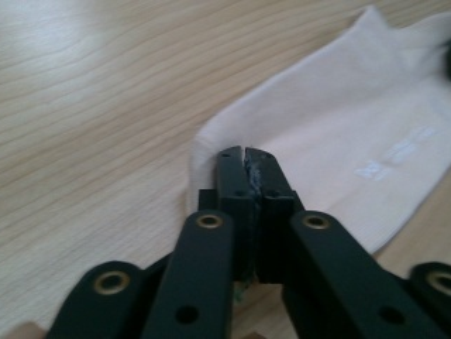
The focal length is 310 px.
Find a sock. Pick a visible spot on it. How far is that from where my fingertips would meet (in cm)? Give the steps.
Where the fingertips would meet: at (239, 190), depth ≈ 11.4 cm
Sock: at (350, 127), depth ≈ 13.7 cm
Ahead = object depth - fingertip depth = 13.7 - 11.4 = 2.3 cm
Right of the fingertips ≈ 5.2 cm
Down from the fingertips ≈ -2.6 cm
Distance = sqrt(ahead^2 + right^2 + down^2) = sqrt(2.3^2 + 5.2^2 + (-2.6)^2) = 6.3 cm
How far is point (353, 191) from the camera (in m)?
0.114
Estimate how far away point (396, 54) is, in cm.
16.4
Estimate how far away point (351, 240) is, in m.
0.066
